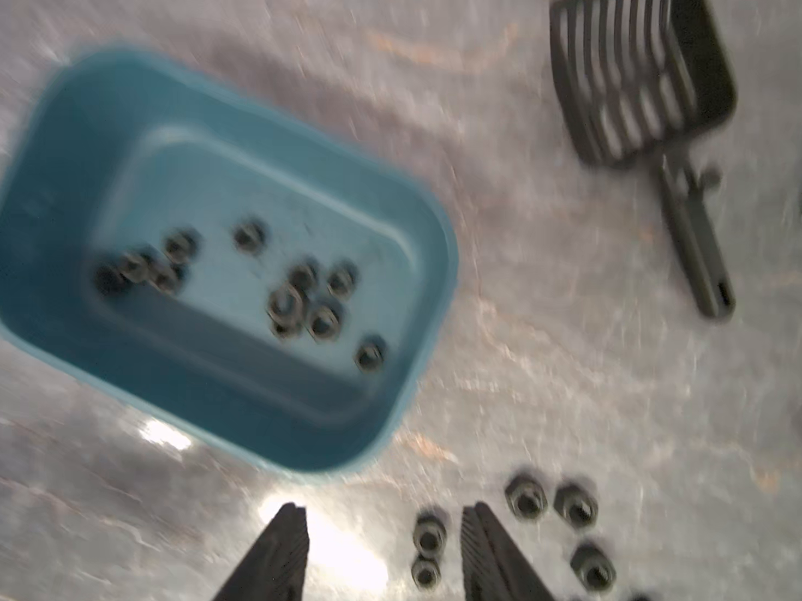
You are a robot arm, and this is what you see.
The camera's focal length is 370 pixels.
Operator: Tell me the horizontal and vertical moves to align the end effector with the black slotted scoop. I need it in centimeters. Leave out the unit. Use signs: + is left and up.
Robot: (-16.7, 11.5)
Operator: Which side would I find the small black hexagonal metal nut at (576, 508) on relative to my fingers, left or right?
Robot: right
Operator: how far forward along the gripper's axis is the black slotted scoop relative to the finger tips
I need it in centimeters. Leave out the unit.
Robot: 21.6
Operator: If we only count the gripper's forward direction, how far is the small black hexagonal metal nut at (576, 508) from the fingertips (centimeters)? Leave out the unit.
Robot: 11.4
